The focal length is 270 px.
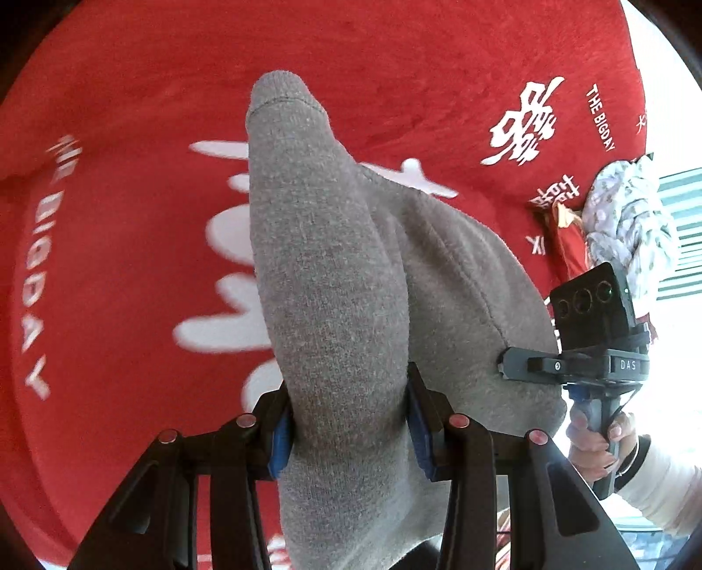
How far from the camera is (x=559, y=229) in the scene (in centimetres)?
53.8

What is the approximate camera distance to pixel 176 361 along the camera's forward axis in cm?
16.1

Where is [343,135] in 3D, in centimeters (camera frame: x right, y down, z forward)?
(-1.1, -18.7, 27.1)

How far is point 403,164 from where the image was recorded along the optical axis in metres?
0.347

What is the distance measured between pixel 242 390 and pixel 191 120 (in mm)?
252

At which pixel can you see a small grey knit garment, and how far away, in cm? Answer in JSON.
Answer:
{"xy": [334, 281], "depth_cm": 9.0}

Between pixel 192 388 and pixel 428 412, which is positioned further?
pixel 192 388

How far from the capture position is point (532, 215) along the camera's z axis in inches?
23.08

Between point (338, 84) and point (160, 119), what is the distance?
0.173 metres

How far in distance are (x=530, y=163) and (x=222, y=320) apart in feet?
1.767

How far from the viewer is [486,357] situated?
0.439ft

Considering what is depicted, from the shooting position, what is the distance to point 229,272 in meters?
0.198

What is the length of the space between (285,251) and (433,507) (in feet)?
0.510

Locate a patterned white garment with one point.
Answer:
(628, 219)

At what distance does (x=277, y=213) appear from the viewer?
91 millimetres

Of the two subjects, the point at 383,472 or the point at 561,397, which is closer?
the point at 383,472

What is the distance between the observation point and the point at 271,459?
2.65 inches

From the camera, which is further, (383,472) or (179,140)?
(179,140)

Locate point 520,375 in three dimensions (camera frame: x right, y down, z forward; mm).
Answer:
(98, 45, 131)
